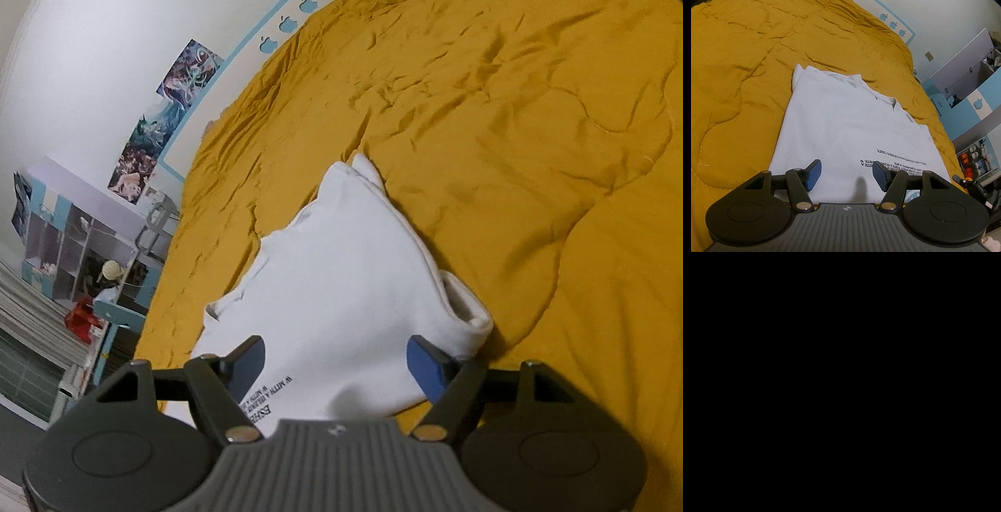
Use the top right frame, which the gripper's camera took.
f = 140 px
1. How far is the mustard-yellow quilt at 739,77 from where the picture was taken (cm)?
15.7 cm from the camera.
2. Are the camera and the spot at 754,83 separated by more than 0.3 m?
no
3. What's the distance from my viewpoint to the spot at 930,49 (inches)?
Approximately 65.9 in.
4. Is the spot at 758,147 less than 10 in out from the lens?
yes
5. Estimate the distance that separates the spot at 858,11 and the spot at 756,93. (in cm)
Roughly 160.3 cm.
